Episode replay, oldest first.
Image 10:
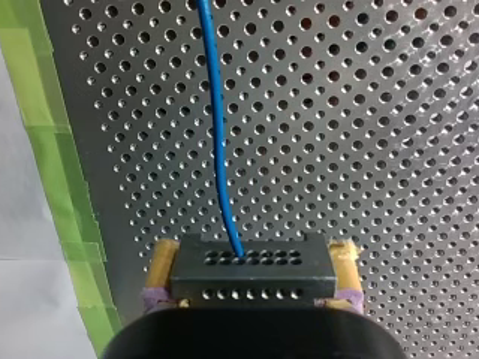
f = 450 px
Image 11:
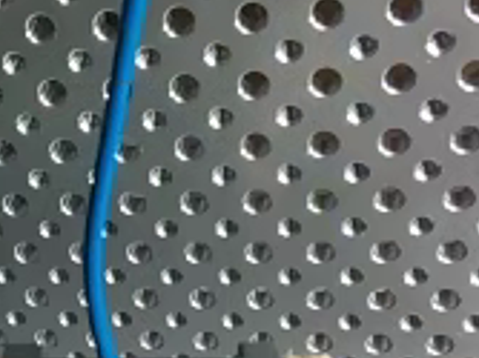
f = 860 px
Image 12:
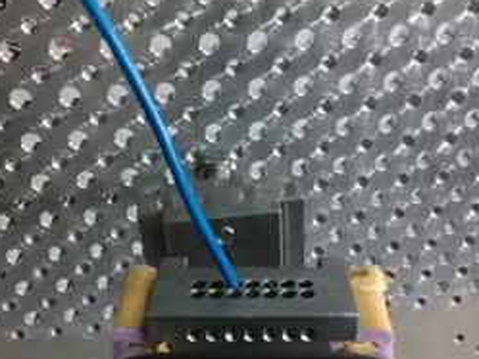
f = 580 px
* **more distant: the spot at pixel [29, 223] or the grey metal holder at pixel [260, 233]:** The spot at pixel [29, 223].
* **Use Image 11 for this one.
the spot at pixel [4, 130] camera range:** 26.6 cm.
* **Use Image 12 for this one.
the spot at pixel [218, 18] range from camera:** 23.6 cm.
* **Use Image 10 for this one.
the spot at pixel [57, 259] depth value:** 47.1 cm.
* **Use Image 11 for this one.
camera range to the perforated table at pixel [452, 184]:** 27.1 cm.
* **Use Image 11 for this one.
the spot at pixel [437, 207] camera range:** 27.5 cm.
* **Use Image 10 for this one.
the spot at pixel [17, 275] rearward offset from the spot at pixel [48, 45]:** 14.0 cm.
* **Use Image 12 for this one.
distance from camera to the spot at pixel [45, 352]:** 31.4 cm.
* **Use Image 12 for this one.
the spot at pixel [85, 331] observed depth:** 30.9 cm.
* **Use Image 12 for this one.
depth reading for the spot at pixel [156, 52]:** 24.1 cm.
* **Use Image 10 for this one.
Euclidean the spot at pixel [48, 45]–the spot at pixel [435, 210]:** 35.2 cm.
